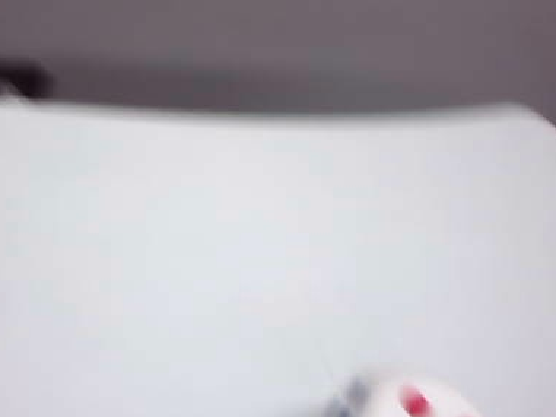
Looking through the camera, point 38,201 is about 0.424 meters away.
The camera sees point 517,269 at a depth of 0.561 meters.
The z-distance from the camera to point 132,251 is 0.427 meters.
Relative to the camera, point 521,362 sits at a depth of 0.500 meters.
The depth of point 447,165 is 0.612 meters.
